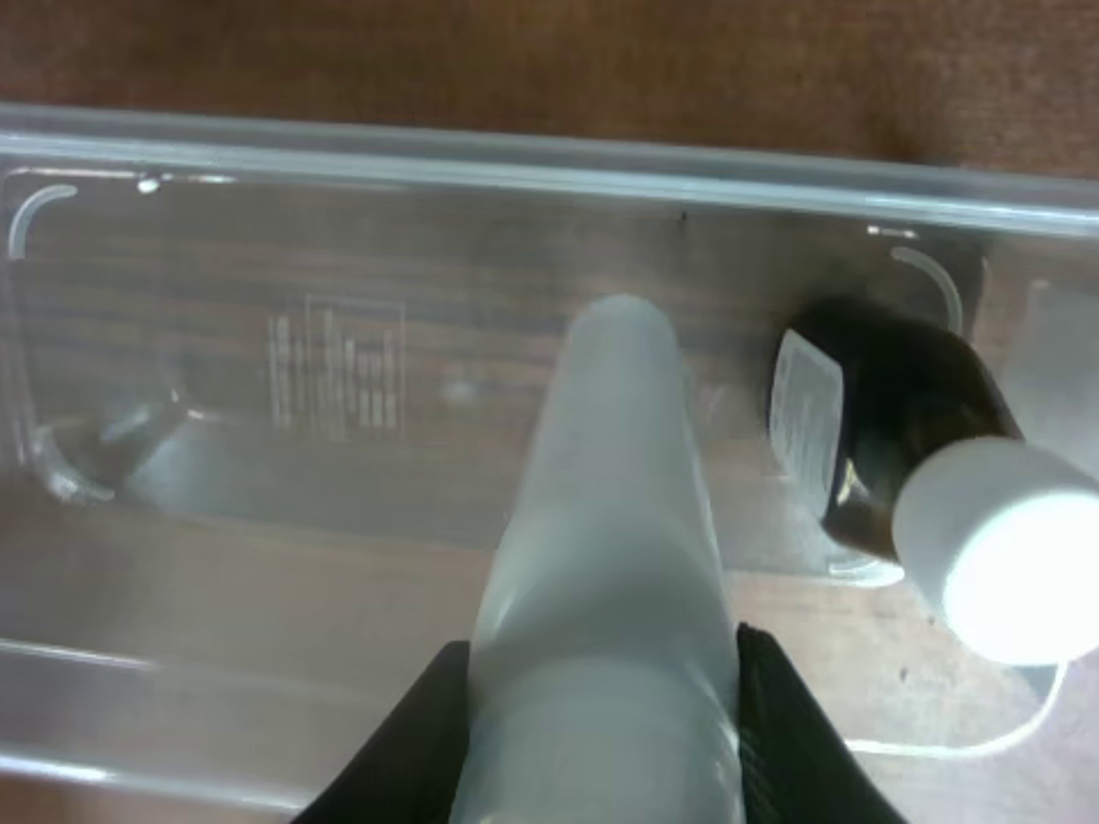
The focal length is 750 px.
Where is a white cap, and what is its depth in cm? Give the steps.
Position in the image: (1017, 539)
Endpoints: (946, 622), (1088, 479)
Span in pixels = sqrt((1088 - 946)**2 + (622 - 479)**2) = 202 px
Actual span ~ 2.9 cm
Depth = focal length * actual span / span in pixels = 750 * 2.9 / 202 = 10.8 cm
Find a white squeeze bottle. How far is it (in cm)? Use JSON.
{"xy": [605, 664], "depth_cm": 7.9}
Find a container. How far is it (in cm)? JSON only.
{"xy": [202, 323], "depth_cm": 22.9}
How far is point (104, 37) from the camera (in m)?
0.207
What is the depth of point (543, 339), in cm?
22.1
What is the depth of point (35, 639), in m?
0.273
